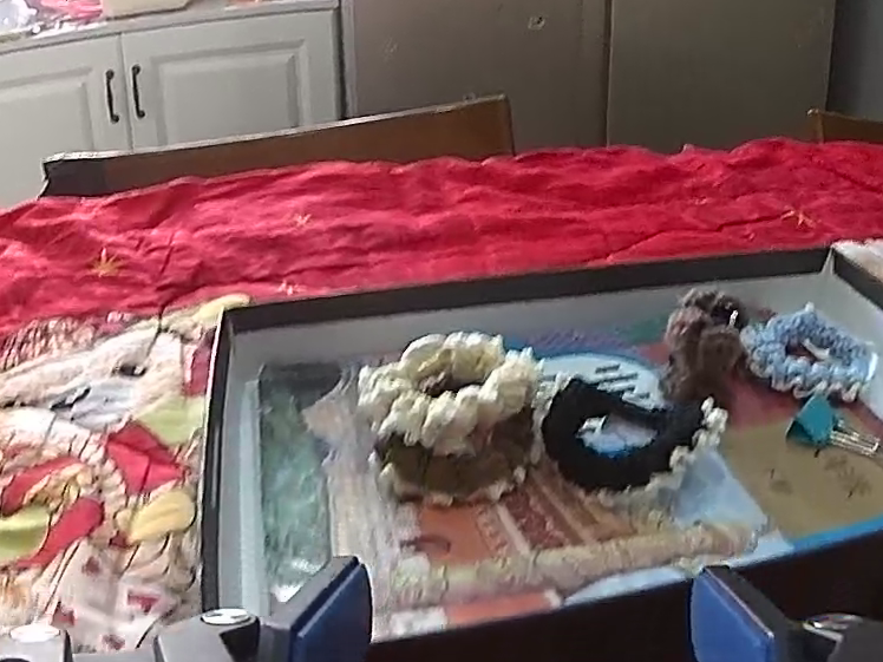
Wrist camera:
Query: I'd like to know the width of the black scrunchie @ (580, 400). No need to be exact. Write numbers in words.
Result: fifty-one millimetres
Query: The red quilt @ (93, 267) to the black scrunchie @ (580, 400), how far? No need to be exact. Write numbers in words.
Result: three hundred fifty-two millimetres
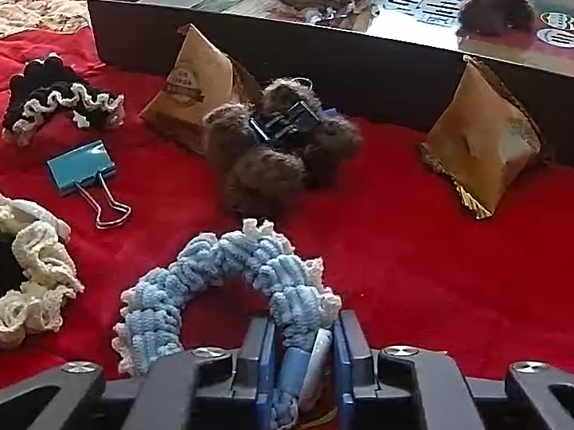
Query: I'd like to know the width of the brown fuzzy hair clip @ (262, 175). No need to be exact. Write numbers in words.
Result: fifty-two millimetres
